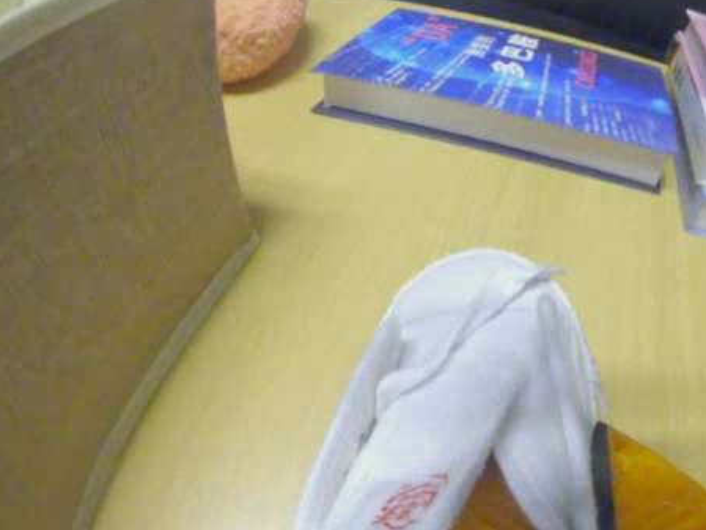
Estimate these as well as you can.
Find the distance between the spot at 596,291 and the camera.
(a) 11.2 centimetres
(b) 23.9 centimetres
b
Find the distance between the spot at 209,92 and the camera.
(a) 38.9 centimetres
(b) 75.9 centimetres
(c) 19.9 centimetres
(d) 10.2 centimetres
c
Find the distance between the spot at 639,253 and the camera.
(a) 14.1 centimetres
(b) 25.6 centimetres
b
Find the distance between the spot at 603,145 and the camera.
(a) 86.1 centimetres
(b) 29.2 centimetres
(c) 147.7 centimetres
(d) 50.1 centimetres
b
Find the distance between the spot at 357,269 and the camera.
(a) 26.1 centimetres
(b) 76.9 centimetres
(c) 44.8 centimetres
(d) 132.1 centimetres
a
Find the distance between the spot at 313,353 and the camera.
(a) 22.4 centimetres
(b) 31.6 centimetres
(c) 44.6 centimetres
a
